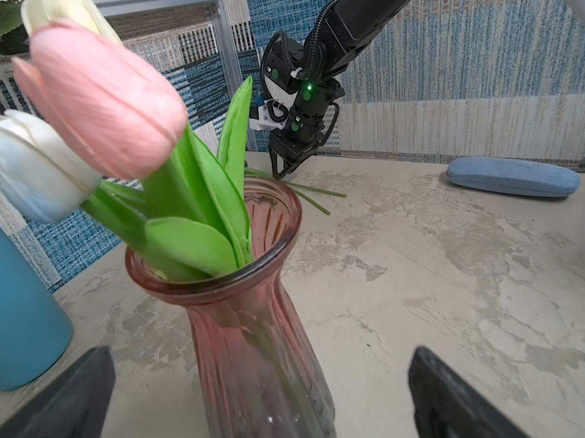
If the pink tulip seen at 110,104 were laid flat and centered on top of the blue case seen at 514,177, would it overhang the edges? Return JSON.
=> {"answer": "no"}
To photograph it on a seamless paper sweep, which of the pink tulip seen at 110,104 or the blue case seen at 514,177 would need the shorter sheet? Return JSON.
=> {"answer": "the pink tulip"}
Which direction of camera yaw, left or right, would take the white tulip seen at 46,180 farther from the middle of the image? Return JSON.
=> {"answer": "right"}
